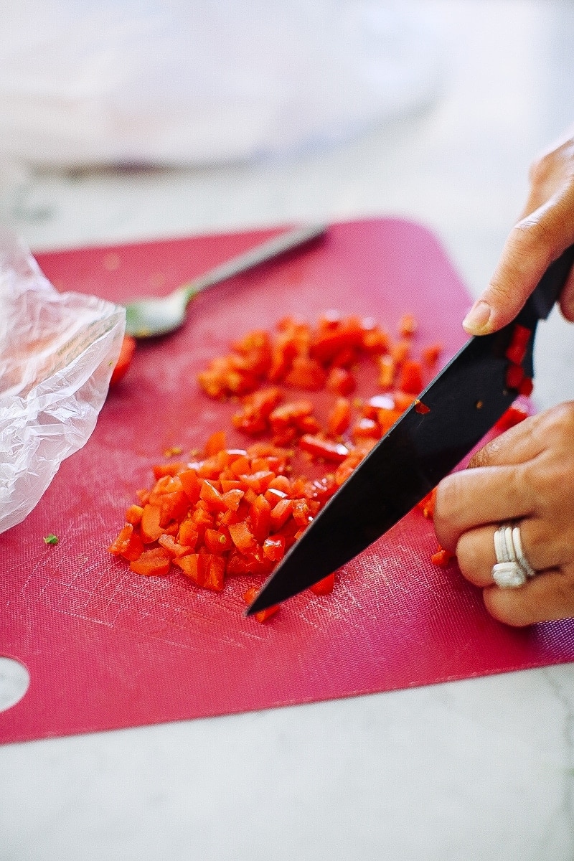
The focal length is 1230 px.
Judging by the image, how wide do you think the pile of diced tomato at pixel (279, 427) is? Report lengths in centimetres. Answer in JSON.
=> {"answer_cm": 14.0}
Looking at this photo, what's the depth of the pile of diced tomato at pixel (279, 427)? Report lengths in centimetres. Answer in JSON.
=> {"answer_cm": 48.3}
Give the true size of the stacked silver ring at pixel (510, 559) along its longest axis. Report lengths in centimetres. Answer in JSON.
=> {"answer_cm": 2.1}
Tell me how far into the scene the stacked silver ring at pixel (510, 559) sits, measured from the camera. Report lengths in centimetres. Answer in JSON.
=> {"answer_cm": 39.5}
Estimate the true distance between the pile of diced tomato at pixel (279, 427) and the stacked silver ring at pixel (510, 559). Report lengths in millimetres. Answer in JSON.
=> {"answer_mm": 123}
